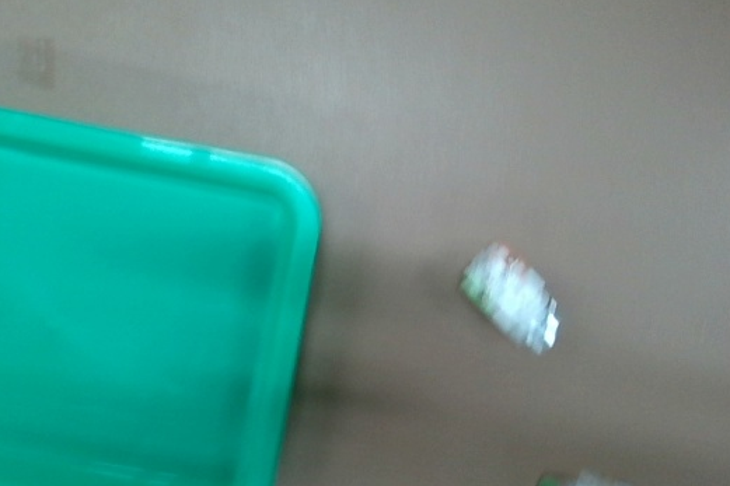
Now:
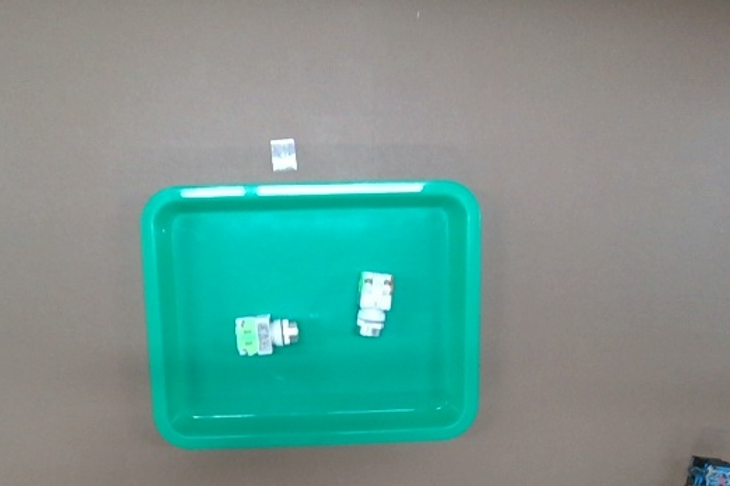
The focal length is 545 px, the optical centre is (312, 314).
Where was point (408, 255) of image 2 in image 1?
[210, 269]
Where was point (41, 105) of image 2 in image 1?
out of view
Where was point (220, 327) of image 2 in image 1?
out of view
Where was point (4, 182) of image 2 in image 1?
out of view
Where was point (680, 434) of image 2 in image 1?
out of view
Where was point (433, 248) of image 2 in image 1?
[250, 267]
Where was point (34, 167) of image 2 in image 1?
out of view
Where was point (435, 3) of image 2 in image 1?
out of view
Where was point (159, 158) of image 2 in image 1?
out of view
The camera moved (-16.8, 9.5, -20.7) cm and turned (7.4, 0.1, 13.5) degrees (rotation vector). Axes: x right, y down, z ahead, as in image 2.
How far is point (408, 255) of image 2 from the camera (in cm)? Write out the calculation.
In image 1: (210, 269)
Lens distortion: small
Without the rotation = (210, 269) rotated by (-7.4, -0.1, -13.5) degrees = (210, 364)
Parallax in x = 210 − 408 = -198 px
Pixels from centre = 210 − 312 = -102 px
Depth = (focal length × move right − pixels from centre × move ahead) ÷ parallax = (545 × (-16.8) − (-102) × (-20.7)) ÷ (-198) = (-9156 − 2111.4) ÷ (-198) = -11267.4 ÷ (-198) = 56.9 cm
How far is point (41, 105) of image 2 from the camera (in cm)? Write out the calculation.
In image 1: out of view, so can't triangulate
Estimated depth ≈ 53.6 cm
